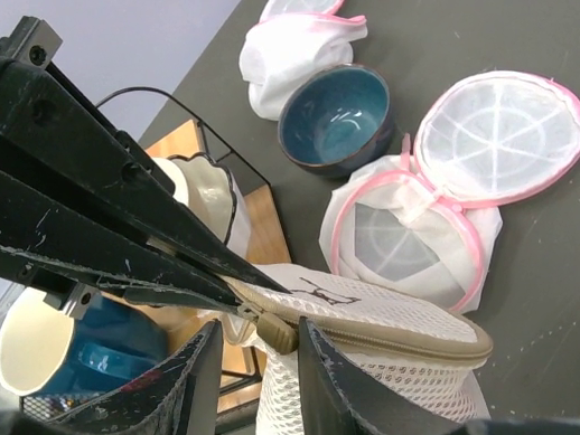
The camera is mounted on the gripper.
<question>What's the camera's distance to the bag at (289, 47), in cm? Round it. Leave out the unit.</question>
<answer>52</answer>
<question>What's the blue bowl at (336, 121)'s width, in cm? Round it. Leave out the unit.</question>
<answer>14</answer>
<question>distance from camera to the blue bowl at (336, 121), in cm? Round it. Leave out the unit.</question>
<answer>57</answer>
